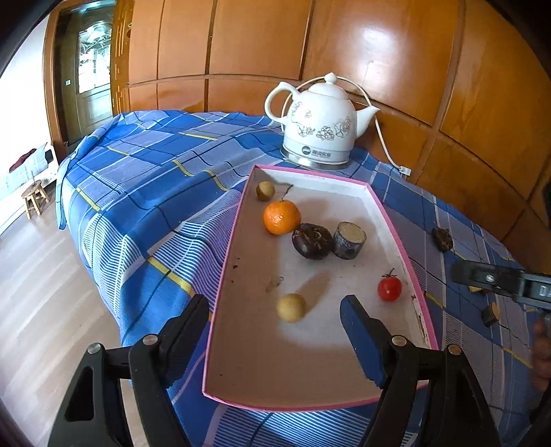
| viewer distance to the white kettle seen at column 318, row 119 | 0.332 m |
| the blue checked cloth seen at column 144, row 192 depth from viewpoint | 0.268 m |
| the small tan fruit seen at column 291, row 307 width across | 0.024 m |
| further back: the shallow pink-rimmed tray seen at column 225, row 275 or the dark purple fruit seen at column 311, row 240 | the dark purple fruit |
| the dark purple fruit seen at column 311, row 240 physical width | 0.044 m |
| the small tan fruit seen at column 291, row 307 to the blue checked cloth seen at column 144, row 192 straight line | 0.266 m |
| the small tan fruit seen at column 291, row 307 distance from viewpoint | 0.158 m |
